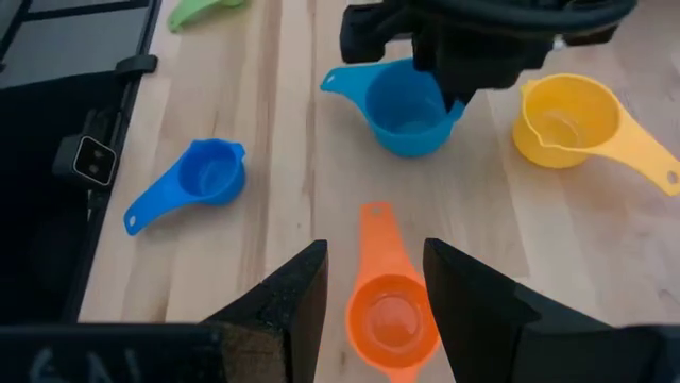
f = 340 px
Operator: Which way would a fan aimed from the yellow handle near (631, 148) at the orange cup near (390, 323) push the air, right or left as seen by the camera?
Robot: left
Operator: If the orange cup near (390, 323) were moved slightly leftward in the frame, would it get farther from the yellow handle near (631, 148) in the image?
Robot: yes
